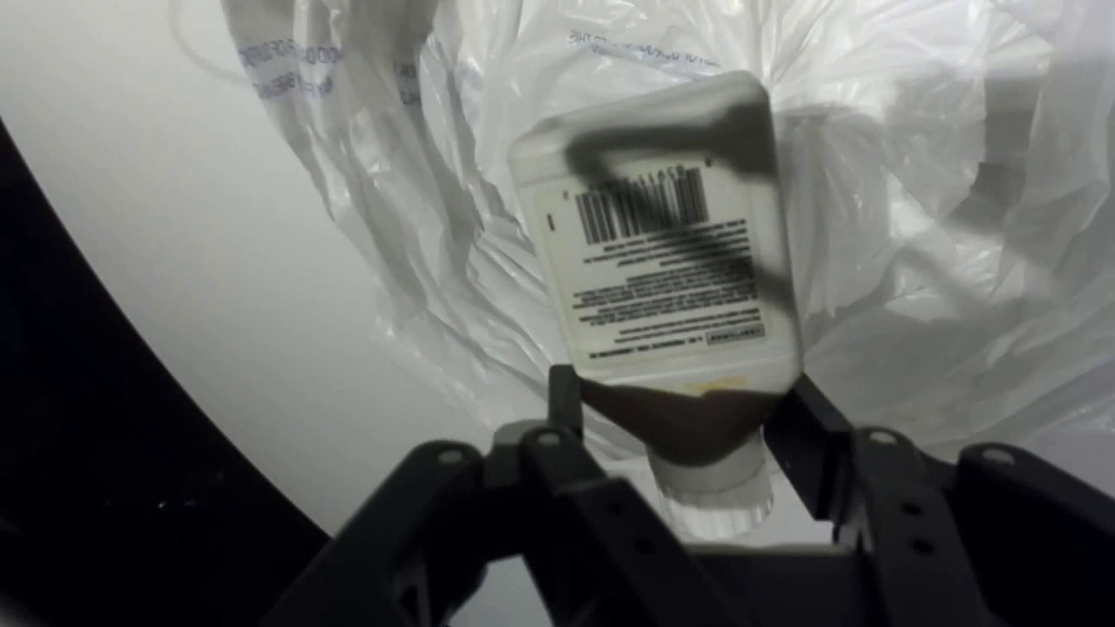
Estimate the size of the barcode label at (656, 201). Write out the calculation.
Physical size: about 2.9 cm
Edges: (580, 217), (704, 192)
Size in the image = sqrt((704 - 580)^2 + (217 - 192)^2) = 126 px
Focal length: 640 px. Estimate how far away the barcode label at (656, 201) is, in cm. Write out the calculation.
Depth = focal length * physical size / size in the image = 640 * 2.9 / 126 = 14.7 cm
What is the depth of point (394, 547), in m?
0.093
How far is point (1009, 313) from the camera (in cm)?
24.4
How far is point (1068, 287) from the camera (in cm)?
23.0
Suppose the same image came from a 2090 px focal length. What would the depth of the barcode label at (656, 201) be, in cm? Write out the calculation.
Depth = focal length * physical size / size in the image = 2090 * 2.9 / 126 = 48.1 cm
